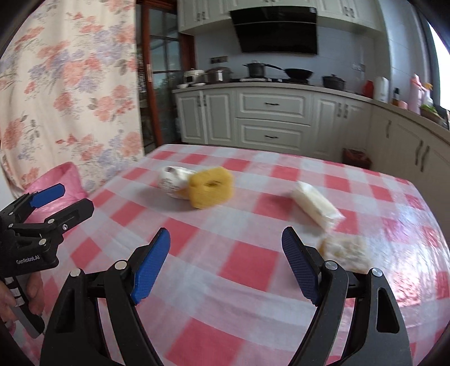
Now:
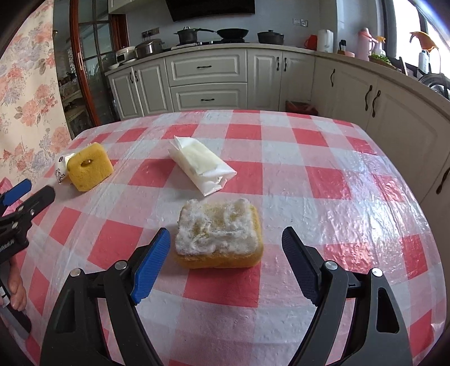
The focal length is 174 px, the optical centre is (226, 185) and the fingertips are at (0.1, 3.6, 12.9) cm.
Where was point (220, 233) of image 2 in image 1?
[352, 256]
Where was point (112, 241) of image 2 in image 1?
[249, 261]
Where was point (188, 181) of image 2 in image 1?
[309, 219]
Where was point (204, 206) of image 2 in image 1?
[338, 239]
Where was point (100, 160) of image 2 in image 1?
[227, 185]
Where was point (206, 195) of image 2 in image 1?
[326, 232]
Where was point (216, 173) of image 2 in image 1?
[336, 217]
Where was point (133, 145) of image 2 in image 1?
[243, 176]
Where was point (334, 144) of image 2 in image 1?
[396, 200]
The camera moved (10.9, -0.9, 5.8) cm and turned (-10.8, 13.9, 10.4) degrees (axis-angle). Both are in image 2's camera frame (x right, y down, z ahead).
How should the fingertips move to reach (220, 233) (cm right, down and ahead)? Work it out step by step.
Match in image 1: (352, 256)
Lens distortion: too large to triangulate
Depth by eye ~ 11.8 cm
Right of the camera = (x - centre x) * depth / focal length = (220 - 226) * 11.8 / 174 = -0.4 cm
Down from the camera = (y - centre y) * depth / focal length = (233 - 185) * 11.8 / 174 = 3.3 cm
Offset = (right, down, depth) - fingertips = (-0.4, 3.3, 11.8) - (0.1, 3.6, 12.9) = (-0.5, -0.3, -1.1) cm
Would closing now pinch that exact spot? yes
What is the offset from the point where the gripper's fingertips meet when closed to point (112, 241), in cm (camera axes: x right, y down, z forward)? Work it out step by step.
Match in image 1: (249, 261)
Lens distortion: too large to triangulate
Depth by eye ~ 14.5 cm
Right of the camera ~ -11.7 cm
Down from the camera ~ 5.7 cm
Offset = (right, down, depth) - fingertips = (-11.7, 5.7, 14.5) - (0.1, 3.6, 12.9) = (-11.8, 2.1, 1.6) cm
Would closing now pinch that exact spot? no
